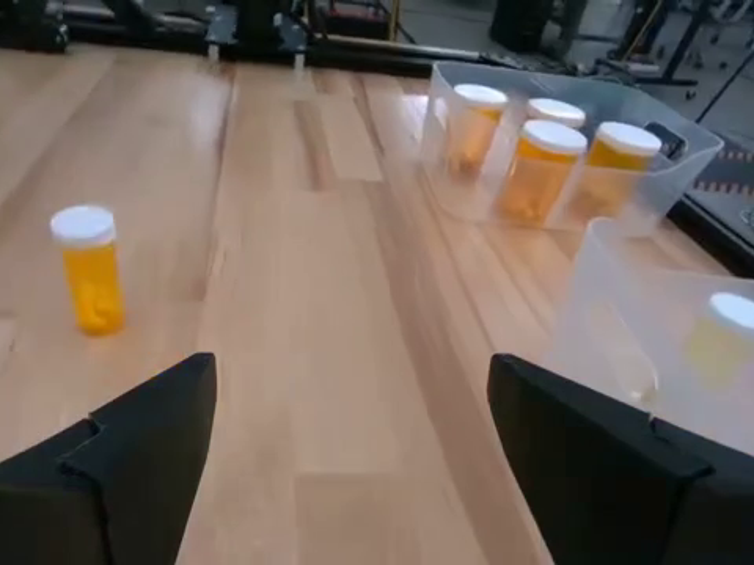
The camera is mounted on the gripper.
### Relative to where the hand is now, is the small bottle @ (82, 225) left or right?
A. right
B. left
B

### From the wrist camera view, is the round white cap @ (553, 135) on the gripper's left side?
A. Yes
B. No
B

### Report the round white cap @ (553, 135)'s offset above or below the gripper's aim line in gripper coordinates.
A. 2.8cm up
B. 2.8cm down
A

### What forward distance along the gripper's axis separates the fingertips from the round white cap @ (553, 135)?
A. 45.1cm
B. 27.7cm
B

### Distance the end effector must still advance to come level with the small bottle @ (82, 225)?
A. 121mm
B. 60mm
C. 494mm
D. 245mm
A

